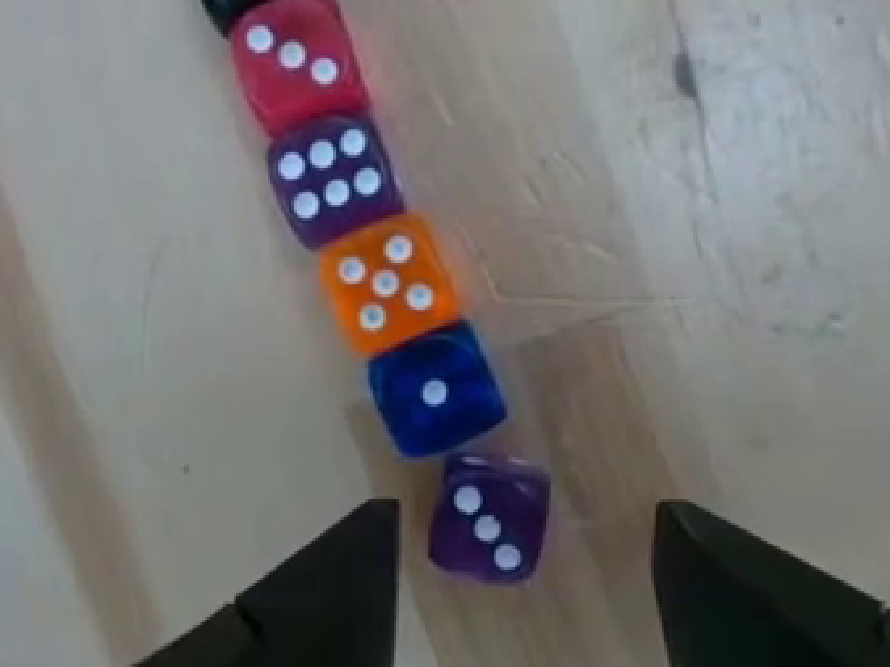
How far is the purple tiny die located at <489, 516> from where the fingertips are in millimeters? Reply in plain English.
Right now, the purple tiny die located at <489, 516> is 8 millimetres from the gripper tips.
